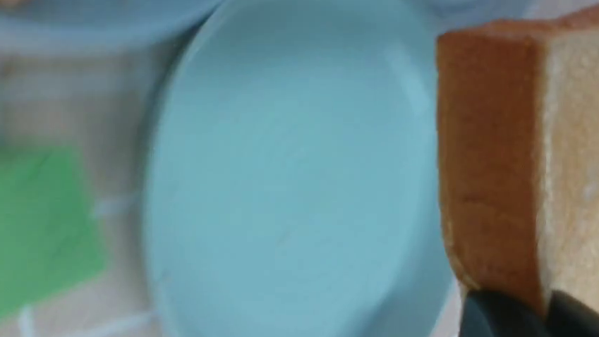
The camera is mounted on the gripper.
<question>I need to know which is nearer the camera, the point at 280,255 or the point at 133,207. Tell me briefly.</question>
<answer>Going with the point at 133,207.</answer>
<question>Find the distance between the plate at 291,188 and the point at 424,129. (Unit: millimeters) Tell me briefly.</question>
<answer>About 87 mm.</answer>
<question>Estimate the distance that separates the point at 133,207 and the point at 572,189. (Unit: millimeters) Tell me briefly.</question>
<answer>135 mm</answer>
